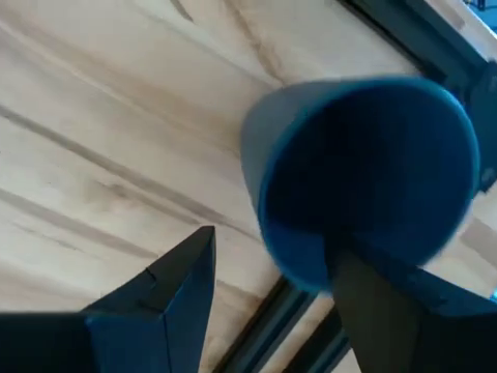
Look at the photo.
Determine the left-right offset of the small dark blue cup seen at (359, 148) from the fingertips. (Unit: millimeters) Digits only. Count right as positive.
+51
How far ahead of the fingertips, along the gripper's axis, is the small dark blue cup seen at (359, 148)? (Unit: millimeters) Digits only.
74
